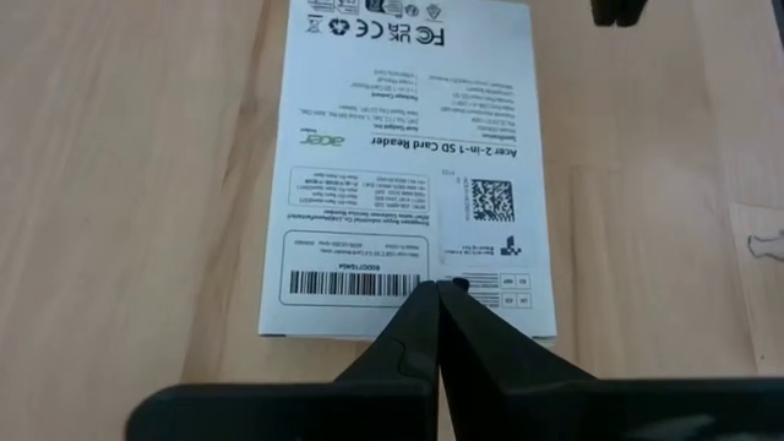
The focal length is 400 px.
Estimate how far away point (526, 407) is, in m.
0.050
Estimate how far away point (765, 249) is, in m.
0.142
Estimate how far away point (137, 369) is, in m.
0.104
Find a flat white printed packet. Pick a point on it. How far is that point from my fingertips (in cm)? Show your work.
Where the fingertips would meet: pixel (432, 294), depth ≈ 11.0 cm
Flat white printed packet: pixel (410, 172), depth ≈ 13.1 cm
Forward = object depth - fingertip depth = 13.1 - 11.0 = 2.1 cm
Right of the fingertips ≈ -0.5 cm
Down from the fingertips ≈ -3.6 cm
Total distance = sqrt(forward^2 + right^2 + down^2) = sqrt(2.1^2 + (-0.5)^2 + (-3.6)^2) = 4.2 cm
